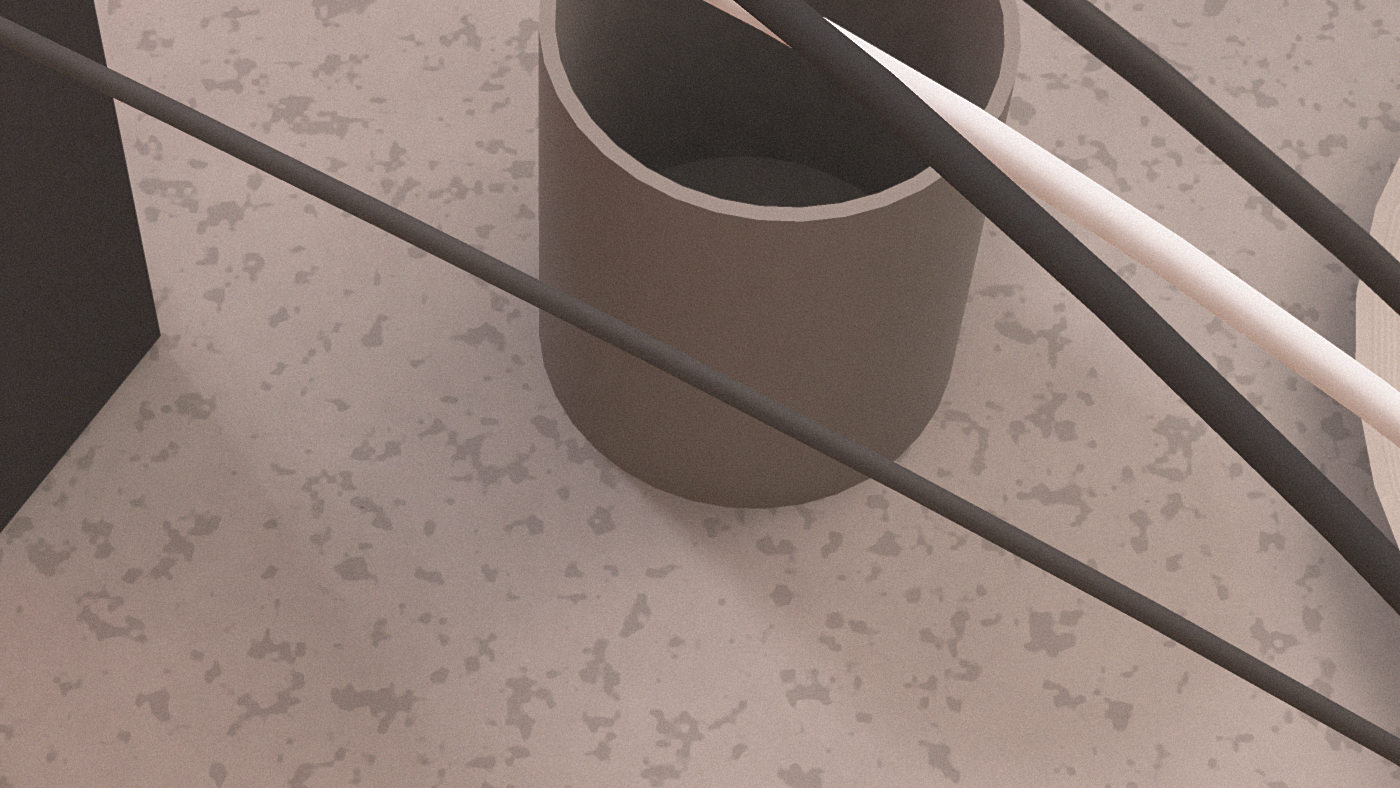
Query: how far away is the point at 1247,134 from the camera in this shot
Result: Maybe 39.4 cm.
Query: how far away is the point at 725,85 from the camera in this shot
Result: Maybe 65.5 cm.
Query: how far away is the point at 206,175 from the camera in this shot
Result: Maybe 67.4 cm.
Query: how far away is the point at 874,586 from the camera in this shot
Result: Maybe 63.0 cm.
Query: how far away is the point at 826,289 from the camera in this shot
Result: Maybe 56.8 cm.
